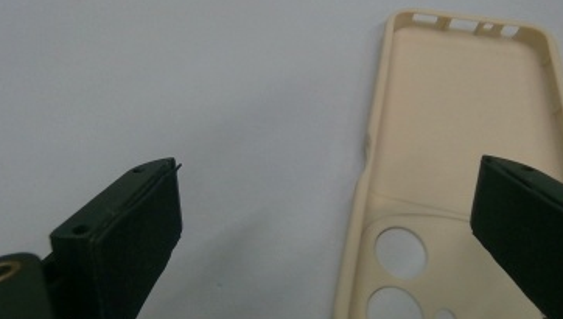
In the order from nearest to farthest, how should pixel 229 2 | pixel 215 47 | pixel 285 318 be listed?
pixel 285 318, pixel 215 47, pixel 229 2

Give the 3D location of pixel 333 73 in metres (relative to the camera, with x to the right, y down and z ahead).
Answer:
(0.026, -0.042, 0.166)

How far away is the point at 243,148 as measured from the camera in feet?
0.475

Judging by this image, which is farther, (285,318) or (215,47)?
(215,47)

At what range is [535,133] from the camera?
140 millimetres

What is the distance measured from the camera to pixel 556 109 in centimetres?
14.6

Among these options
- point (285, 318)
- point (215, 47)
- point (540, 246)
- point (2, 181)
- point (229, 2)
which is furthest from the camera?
point (229, 2)

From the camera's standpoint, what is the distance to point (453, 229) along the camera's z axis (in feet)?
0.395

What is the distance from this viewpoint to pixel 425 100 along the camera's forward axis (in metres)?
0.153

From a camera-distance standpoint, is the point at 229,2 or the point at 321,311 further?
the point at 229,2

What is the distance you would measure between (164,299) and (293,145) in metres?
0.075

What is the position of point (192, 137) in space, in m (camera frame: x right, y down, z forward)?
(-0.039, -0.010, 0.149)

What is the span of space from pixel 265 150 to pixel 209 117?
0.106 ft

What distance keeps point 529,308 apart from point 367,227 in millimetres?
56

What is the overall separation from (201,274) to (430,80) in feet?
0.437

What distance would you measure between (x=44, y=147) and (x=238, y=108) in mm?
87

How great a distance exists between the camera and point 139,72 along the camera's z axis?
17.4 cm

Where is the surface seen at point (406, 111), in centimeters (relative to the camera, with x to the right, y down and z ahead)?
(5.7, -2.2, 15.1)

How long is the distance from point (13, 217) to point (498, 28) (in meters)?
0.241

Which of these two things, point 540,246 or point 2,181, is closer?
point 540,246

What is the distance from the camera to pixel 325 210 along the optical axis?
5.02 inches

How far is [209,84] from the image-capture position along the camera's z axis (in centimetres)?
16.6

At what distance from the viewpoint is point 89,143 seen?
0.151 metres
